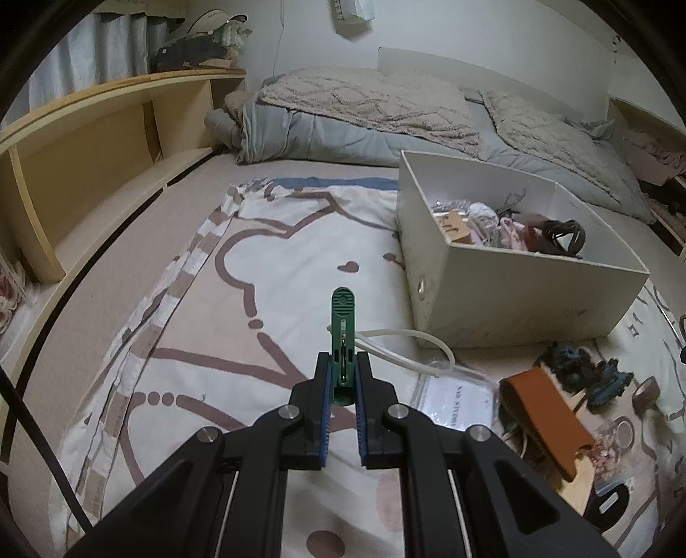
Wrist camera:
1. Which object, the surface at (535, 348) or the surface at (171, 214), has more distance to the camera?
the surface at (171, 214)
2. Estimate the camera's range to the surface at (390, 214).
16.2 inches
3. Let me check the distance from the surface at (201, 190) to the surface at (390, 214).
16.2 inches
